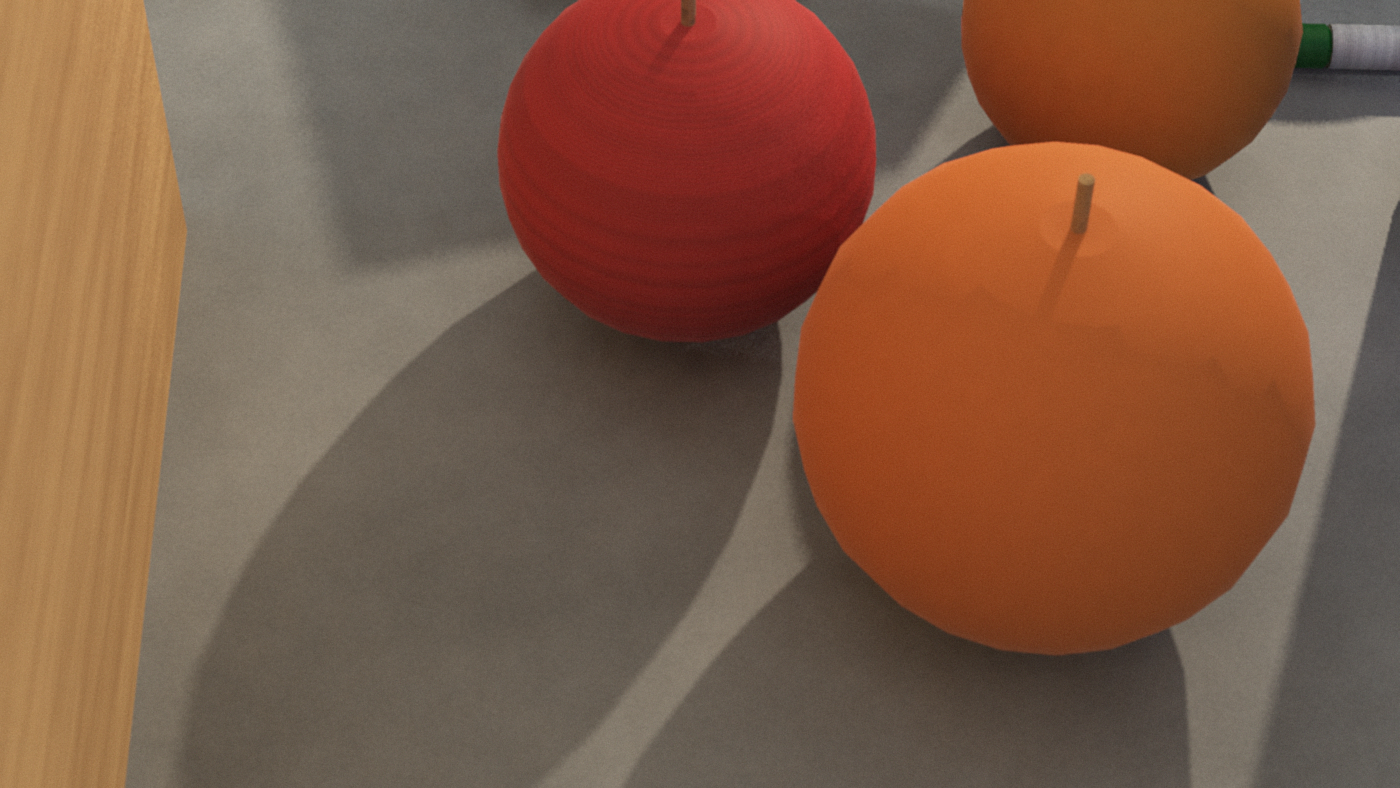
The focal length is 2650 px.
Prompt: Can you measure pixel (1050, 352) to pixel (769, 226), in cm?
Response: Approximately 7.4cm

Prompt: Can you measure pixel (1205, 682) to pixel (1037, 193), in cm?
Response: Approximately 9.0cm

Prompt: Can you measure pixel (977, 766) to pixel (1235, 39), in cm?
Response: Approximately 14.2cm

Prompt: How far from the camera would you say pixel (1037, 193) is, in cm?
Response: Approximately 40.4cm

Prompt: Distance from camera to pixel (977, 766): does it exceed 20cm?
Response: Yes

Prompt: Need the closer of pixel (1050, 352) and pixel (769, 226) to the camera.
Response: Pixel (1050, 352)

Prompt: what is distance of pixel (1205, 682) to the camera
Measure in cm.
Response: Approximately 43.6cm

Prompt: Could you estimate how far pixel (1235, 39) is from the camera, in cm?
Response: Approximately 47.4cm

